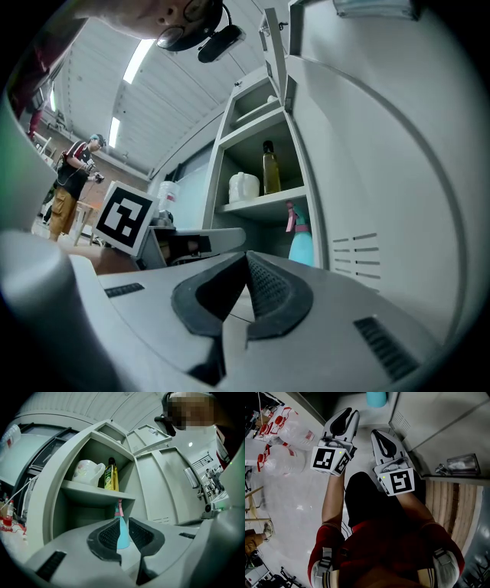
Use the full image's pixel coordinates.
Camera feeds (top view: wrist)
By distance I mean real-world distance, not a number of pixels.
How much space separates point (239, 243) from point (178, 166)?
11.187 feet

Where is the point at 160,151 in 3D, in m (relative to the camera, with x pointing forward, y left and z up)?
(2.752, 2.468, 1.265)

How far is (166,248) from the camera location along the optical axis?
0.328 feet

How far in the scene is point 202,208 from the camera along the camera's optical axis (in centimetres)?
29.6

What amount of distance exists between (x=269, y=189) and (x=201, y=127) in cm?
234.5

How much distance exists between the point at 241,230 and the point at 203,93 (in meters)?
2.441

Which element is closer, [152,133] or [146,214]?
[146,214]

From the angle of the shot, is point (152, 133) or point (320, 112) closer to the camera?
point (320, 112)

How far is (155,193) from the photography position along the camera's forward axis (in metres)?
2.906

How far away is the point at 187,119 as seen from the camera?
78.67 inches

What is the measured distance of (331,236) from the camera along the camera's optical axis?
126 mm

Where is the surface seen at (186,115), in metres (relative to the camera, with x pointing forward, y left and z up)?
(1.927, 1.224, 1.634)

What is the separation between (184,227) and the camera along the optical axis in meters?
1.744

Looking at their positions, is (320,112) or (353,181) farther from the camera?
(320,112)

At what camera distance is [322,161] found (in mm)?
146

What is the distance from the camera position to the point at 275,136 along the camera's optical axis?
1.205 ft

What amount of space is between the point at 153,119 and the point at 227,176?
290.9cm
